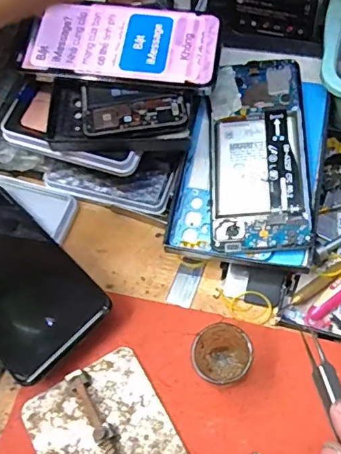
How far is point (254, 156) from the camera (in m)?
0.348
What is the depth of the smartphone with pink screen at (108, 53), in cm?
34.3
